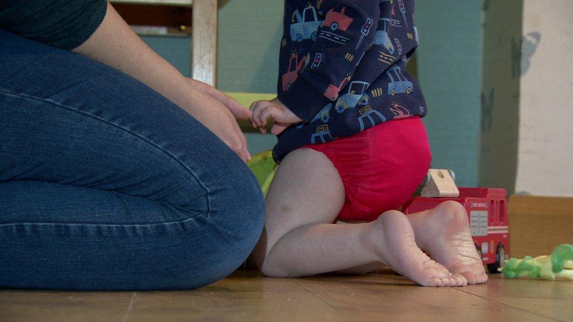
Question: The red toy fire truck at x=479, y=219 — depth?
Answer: approximately 1.58 meters

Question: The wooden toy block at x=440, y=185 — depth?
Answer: approximately 1.56 meters

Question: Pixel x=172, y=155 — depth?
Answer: approximately 1.13 meters

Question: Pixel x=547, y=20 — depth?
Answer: approximately 1.85 meters

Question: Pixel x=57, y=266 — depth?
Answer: approximately 1.14 meters

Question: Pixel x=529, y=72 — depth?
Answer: approximately 1.86 meters

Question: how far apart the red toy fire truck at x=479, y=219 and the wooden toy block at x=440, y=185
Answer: approximately 0.09 meters

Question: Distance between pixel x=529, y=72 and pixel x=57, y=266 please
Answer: approximately 1.07 meters

